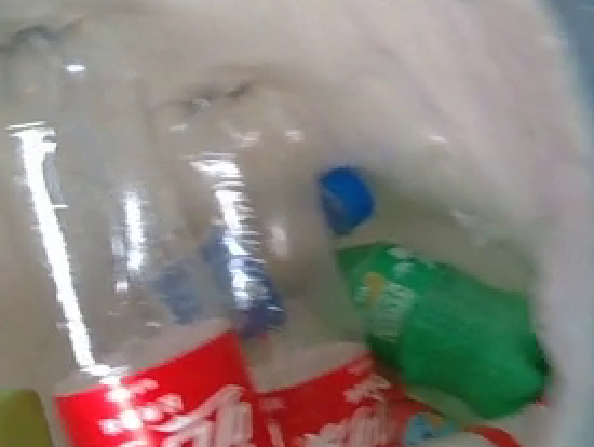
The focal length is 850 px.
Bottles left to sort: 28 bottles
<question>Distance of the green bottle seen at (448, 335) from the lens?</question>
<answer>Around 15.9 in.</answer>
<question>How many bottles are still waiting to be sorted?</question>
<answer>There are 28 bottles left to sort.</answer>
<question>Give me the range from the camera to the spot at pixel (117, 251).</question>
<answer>11.6 in, roughly.</answer>
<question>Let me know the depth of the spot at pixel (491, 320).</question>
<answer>15.8 in from the camera.</answer>
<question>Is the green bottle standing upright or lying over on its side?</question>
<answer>It is lying over on its side.</answer>
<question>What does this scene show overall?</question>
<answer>Several plastic bottles are gathered against a pale, whitish lining. Two clear ones with red labels are at the front, and a green one is to the right. A blue cap-like object is visible near the middle, and the picture is somewhat blurry.</answer>
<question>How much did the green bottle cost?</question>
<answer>Can't tell from the photo.</answer>
